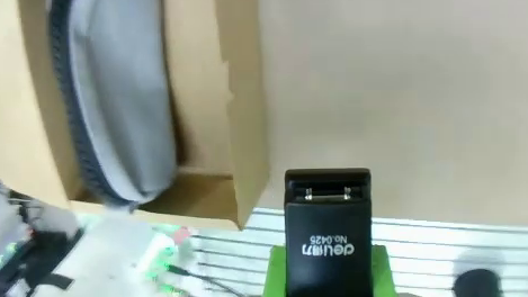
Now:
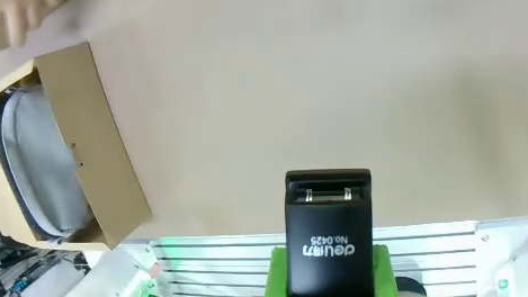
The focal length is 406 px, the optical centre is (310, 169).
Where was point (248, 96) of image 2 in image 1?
[490, 58]
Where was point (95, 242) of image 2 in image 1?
[204, 214]
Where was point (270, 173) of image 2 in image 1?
[477, 153]
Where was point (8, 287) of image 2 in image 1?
out of view
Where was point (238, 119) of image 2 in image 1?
[465, 82]
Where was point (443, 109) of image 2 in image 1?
out of view
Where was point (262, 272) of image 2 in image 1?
hidden
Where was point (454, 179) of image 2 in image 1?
out of view
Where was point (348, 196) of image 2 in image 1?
moved
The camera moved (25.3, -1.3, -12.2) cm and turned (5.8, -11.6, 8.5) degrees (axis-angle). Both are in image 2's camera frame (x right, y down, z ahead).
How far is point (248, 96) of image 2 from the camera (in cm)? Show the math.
Same point in image 1: (490, 58)
Lens distortion: too large to triangulate
Depth by eye: about 39.6 cm
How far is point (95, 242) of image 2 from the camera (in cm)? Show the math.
Same point in image 1: (204, 214)
Lens distortion: too large to triangulate
Depth by eye: about 44.7 cm
